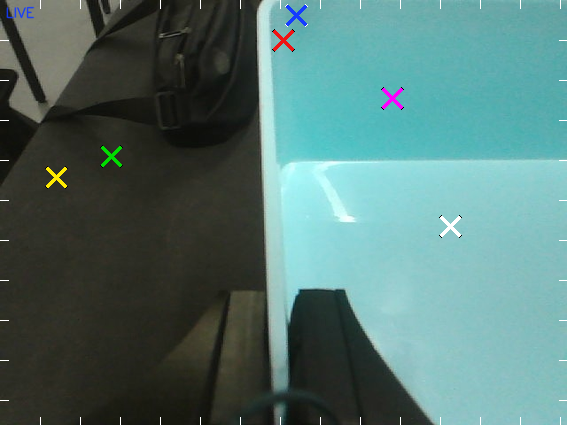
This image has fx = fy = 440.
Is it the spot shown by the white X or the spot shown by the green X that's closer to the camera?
the spot shown by the white X
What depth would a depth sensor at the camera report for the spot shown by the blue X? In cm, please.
16.3 centimeters
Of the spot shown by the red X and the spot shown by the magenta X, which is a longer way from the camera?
the spot shown by the magenta X
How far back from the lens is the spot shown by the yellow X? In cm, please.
56.7 centimeters
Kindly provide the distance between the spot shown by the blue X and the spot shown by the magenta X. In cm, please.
6.2 centimeters
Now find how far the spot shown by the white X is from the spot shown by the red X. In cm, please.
11.4 centimeters
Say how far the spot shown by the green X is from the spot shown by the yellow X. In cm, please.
7.2 centimeters
